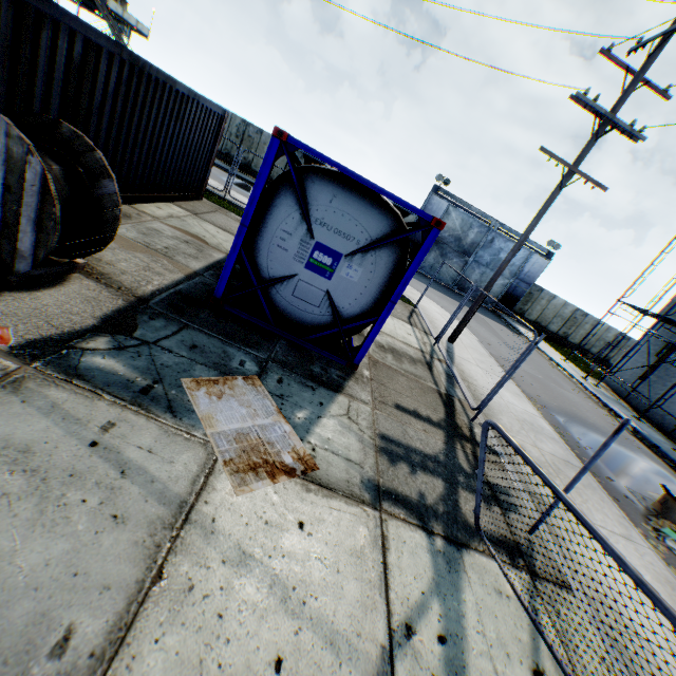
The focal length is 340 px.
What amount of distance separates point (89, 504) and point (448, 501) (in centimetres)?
397

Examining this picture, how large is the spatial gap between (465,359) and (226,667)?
10.1 m

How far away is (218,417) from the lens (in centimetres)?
382

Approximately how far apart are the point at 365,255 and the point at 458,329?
7040mm

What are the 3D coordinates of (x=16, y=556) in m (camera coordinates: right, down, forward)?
(-1.98, 1.34, 2.08)

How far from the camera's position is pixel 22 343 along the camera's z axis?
3418 millimetres

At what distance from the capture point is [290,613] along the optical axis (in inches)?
99.3

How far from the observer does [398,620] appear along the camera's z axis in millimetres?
2854

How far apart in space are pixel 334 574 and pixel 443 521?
70.1 inches

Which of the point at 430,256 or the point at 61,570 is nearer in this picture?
the point at 61,570

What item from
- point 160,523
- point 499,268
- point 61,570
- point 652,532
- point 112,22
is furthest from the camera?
point 112,22

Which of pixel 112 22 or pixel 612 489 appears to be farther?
pixel 112 22

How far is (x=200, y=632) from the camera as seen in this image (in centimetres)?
219

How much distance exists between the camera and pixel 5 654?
175 centimetres

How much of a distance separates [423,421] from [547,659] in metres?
3.24

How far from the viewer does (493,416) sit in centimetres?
785

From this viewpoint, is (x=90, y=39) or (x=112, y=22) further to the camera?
(x=112, y=22)

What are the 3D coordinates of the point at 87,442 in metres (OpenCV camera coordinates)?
(-2.14, 0.89, 2.88)

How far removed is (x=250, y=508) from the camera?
308 cm

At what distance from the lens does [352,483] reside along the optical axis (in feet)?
12.9

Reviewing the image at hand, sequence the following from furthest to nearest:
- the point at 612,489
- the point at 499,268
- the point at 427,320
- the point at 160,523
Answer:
the point at 427,320 > the point at 499,268 > the point at 612,489 > the point at 160,523

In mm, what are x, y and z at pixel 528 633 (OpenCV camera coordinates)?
(1890, 2927, 3352)

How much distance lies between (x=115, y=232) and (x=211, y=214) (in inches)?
279
